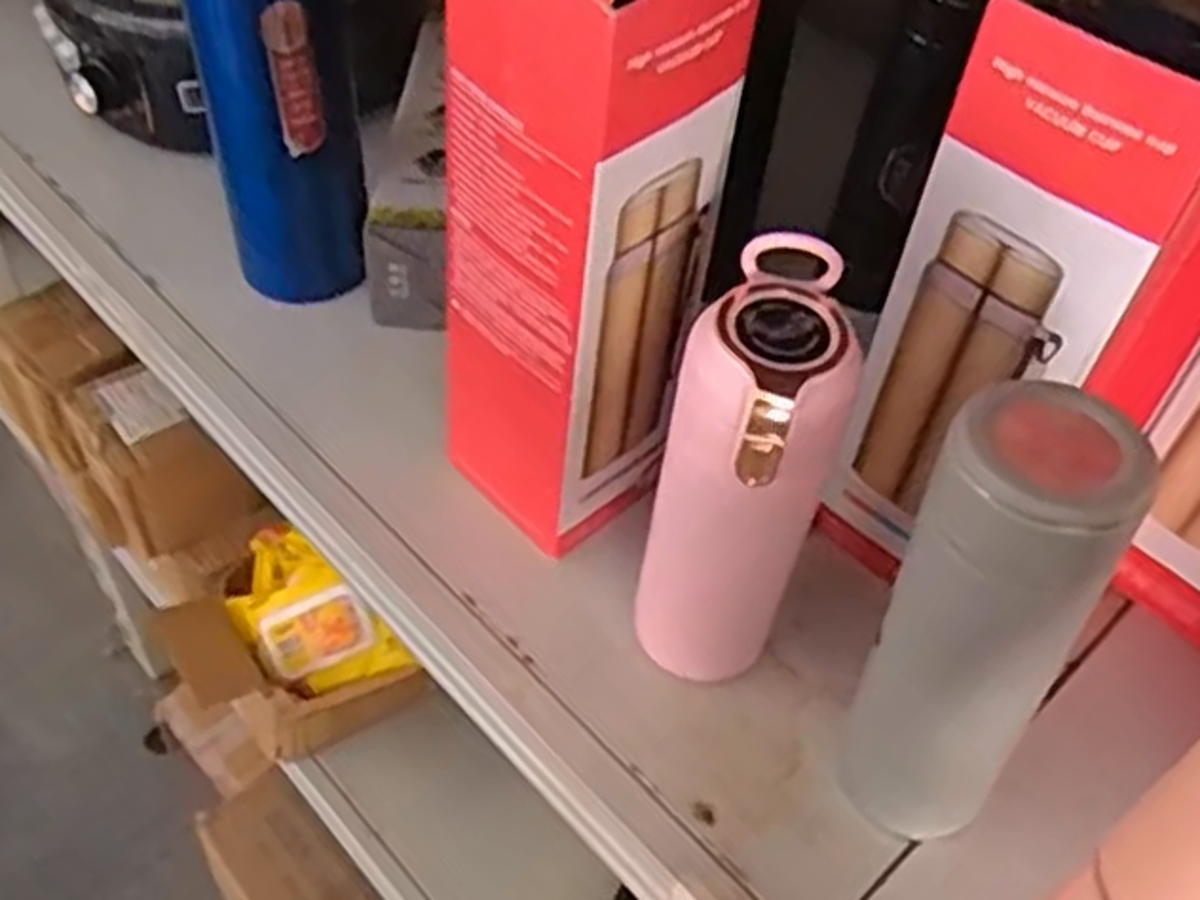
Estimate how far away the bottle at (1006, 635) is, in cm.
41.9
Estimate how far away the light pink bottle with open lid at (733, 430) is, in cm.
47.1
